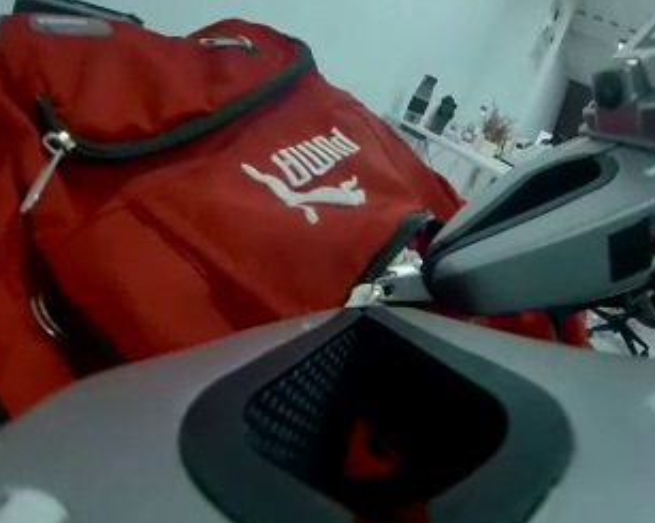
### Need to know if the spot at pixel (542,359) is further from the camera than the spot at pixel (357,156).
No

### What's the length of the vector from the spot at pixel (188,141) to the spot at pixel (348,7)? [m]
1.157

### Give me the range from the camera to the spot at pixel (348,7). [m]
0.922

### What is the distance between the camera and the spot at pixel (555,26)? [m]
1.837

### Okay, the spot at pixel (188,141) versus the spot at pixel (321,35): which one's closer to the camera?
spot at pixel (188,141)

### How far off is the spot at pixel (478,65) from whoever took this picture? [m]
1.831

